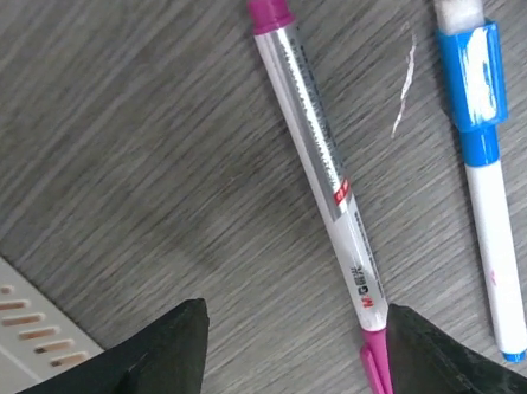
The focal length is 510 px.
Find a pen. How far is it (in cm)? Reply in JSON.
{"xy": [276, 38], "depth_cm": 12.1}
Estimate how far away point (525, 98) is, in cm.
13.3
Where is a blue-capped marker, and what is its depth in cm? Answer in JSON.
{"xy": [468, 33], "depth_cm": 11.3}
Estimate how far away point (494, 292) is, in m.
0.16
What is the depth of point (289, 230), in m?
0.15
